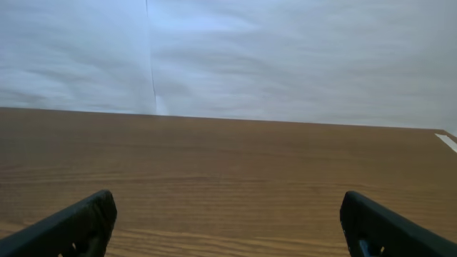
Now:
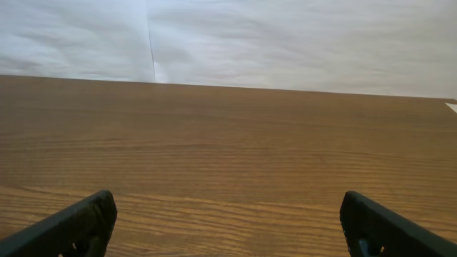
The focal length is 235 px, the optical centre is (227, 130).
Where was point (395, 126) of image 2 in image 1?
[388, 157]
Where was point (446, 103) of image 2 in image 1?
[436, 134]
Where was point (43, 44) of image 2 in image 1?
[50, 79]
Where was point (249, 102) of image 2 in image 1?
[246, 134]
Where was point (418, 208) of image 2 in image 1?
hidden
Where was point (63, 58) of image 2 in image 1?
[68, 91]
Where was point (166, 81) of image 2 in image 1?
[167, 113]
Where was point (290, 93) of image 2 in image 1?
[286, 125]
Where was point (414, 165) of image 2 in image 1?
[408, 197]
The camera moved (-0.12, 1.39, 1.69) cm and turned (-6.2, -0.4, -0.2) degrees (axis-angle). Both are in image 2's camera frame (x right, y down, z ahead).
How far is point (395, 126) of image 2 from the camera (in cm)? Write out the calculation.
Same point in image 1: (388, 157)
Lens distortion: small
Without the rotation = (388, 157) rotated by (6.2, 0.4, 0.2) degrees = (389, 132)
Disparity in x = 389 - 395 = -6 px, too small to triangulate
Estimated depth ≈ 49.8 cm
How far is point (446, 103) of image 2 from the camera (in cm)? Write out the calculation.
Same point in image 1: (436, 134)
Lens distortion: small
Without the rotation = (436, 134) rotated by (6.2, 0.4, 0.2) degrees = (440, 109)
Disparity in x = 440 - 446 = -6 px, too small to triangulate
Estimated depth ≈ 59.9 cm
